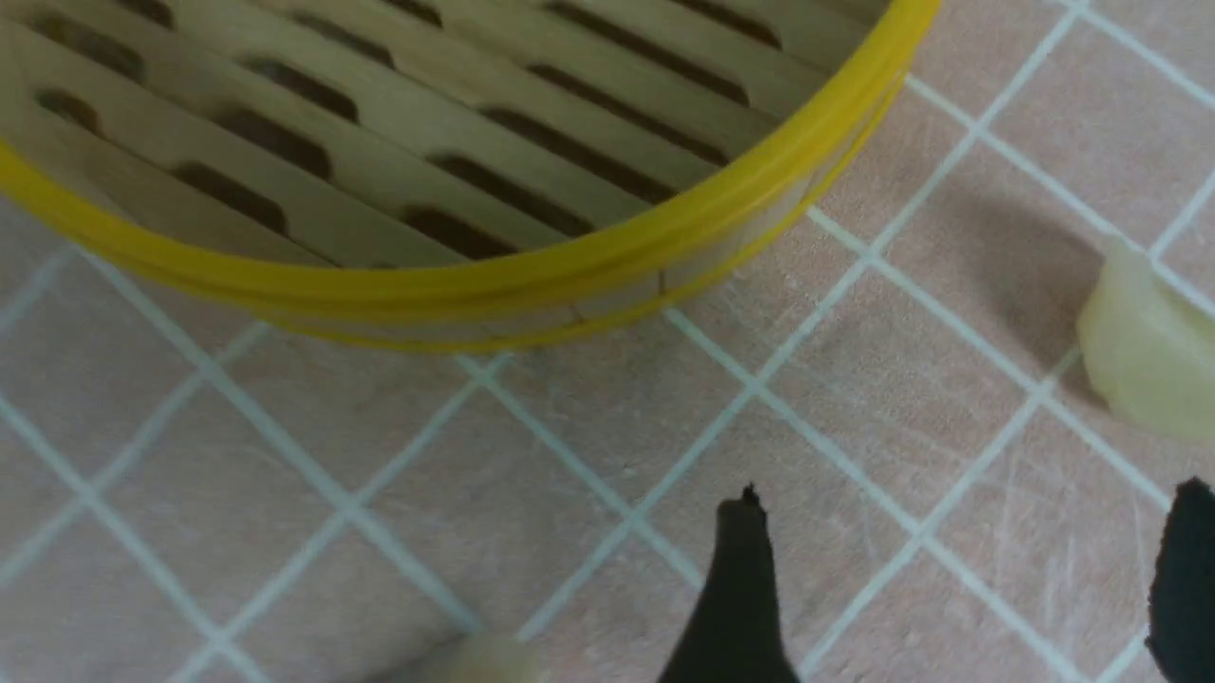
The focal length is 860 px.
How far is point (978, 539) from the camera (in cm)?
21.1
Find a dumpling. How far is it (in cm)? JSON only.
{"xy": [1144, 351], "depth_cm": 21.8}
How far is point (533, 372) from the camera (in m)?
0.226
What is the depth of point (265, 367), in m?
0.230
